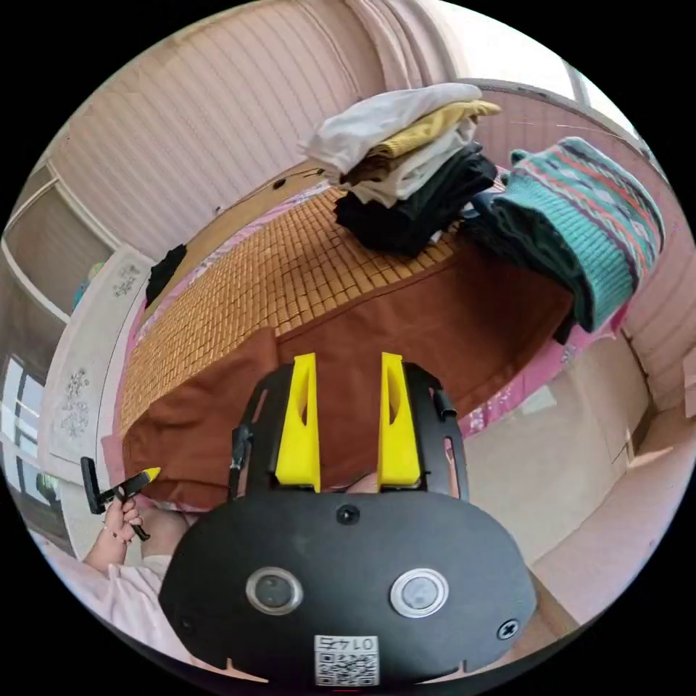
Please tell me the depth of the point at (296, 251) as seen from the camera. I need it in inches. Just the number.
18.5
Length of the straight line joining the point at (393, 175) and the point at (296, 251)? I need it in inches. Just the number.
12.8
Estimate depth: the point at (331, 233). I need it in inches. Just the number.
17.9
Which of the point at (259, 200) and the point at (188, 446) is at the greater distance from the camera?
point at (259, 200)
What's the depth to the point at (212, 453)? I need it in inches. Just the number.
11.9
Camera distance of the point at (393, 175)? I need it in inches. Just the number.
8.4
